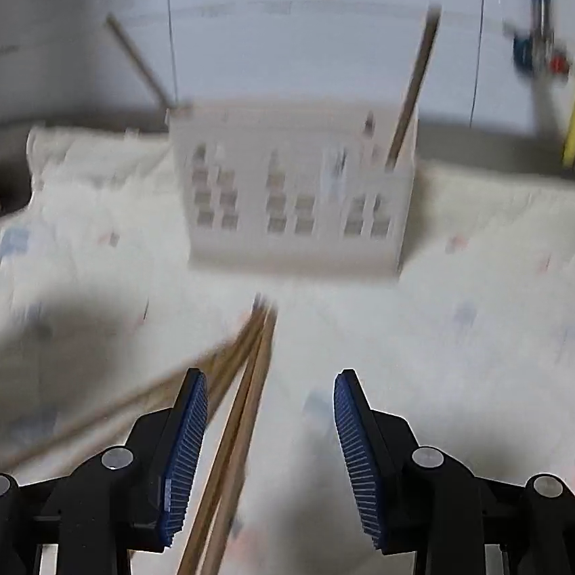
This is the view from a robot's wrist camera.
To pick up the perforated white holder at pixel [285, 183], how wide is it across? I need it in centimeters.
~18.5 cm

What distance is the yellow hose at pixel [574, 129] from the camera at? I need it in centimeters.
~34.1 cm

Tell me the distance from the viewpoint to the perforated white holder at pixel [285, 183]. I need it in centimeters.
~31.1 cm

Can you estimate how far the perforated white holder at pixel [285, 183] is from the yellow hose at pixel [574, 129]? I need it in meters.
~0.334 m

